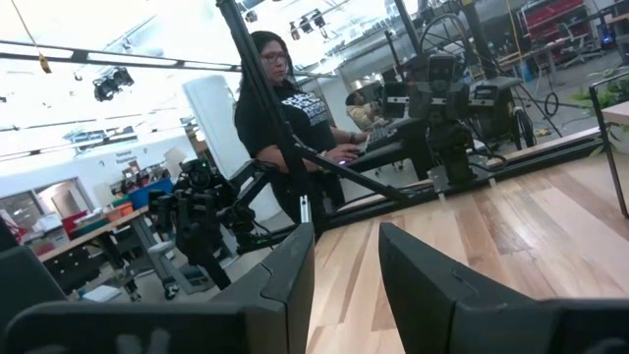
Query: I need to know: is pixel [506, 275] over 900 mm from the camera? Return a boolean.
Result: false
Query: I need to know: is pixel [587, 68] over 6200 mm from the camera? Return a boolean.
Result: false
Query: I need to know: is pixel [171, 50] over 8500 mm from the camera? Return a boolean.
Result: false
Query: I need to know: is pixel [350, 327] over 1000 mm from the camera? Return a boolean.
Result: false
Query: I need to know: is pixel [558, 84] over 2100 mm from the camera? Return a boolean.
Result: true
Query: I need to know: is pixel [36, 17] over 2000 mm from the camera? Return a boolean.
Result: true
